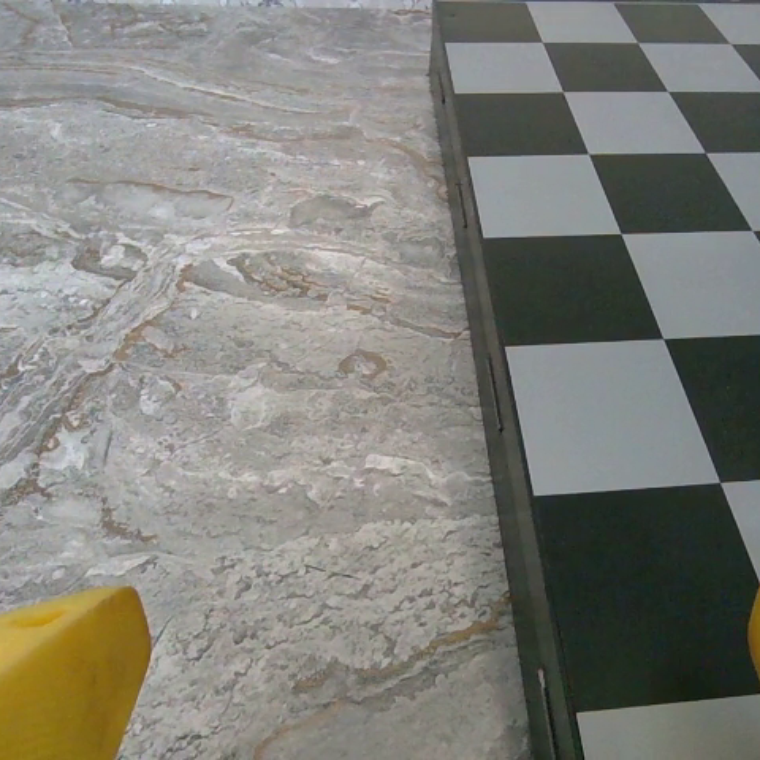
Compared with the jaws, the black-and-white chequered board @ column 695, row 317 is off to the right.
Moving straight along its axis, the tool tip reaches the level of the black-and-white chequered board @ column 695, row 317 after 3 inches.
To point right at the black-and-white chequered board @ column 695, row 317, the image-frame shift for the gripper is up.
